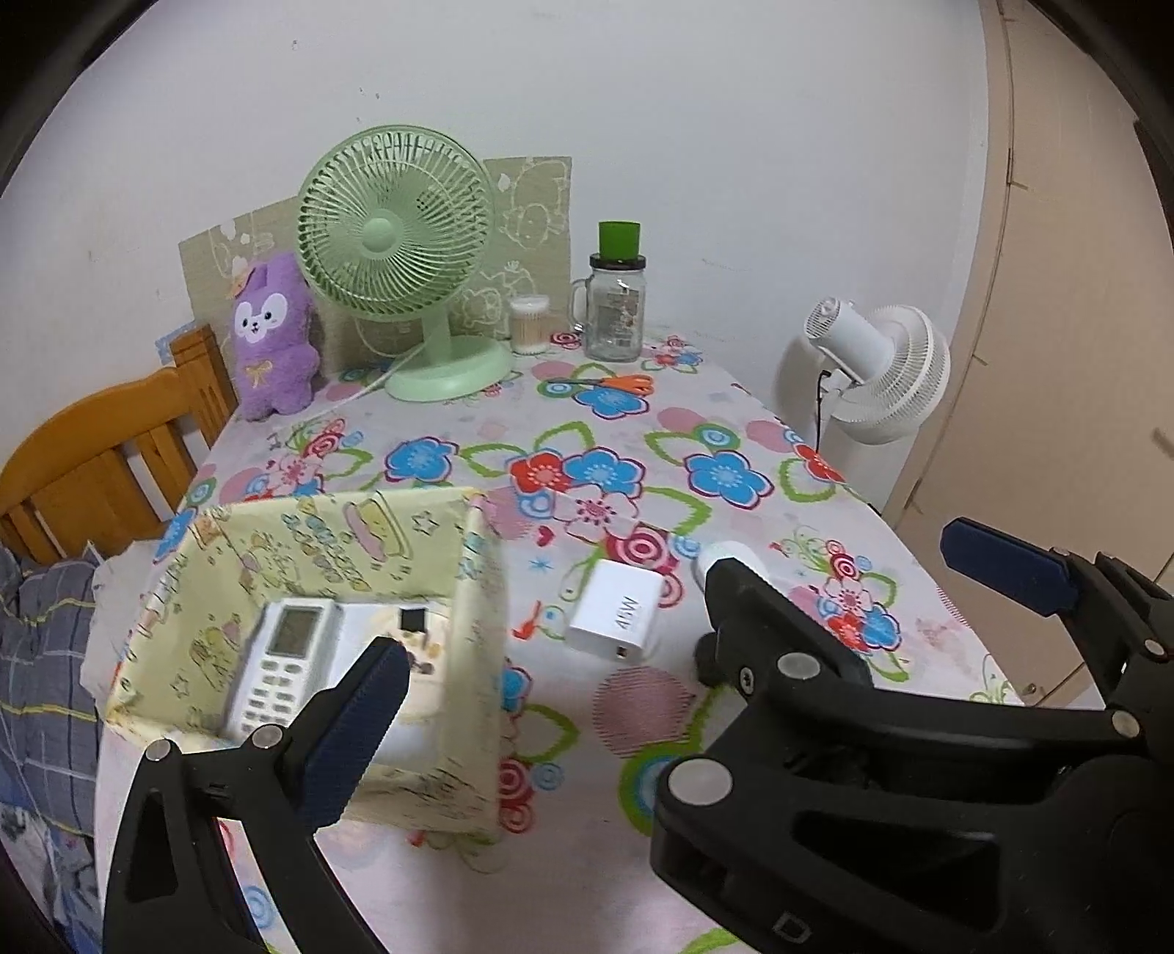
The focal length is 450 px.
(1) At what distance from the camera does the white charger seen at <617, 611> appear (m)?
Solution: 0.257 m
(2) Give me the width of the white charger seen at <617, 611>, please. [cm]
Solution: 4.6 cm
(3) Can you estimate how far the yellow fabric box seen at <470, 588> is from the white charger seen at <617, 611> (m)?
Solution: 0.103 m
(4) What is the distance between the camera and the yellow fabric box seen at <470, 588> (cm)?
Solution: 18.2 cm
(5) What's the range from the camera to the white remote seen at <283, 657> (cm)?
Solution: 21.7 cm
